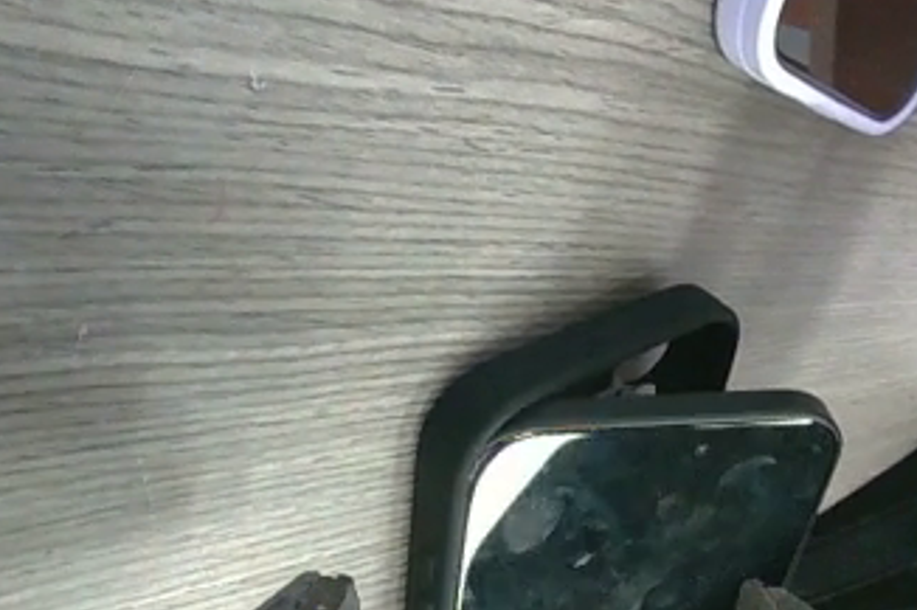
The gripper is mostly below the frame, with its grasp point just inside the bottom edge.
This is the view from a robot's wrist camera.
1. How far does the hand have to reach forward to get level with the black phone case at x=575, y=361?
2.0 inches.
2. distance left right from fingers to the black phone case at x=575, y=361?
Right by 0.2 inches.
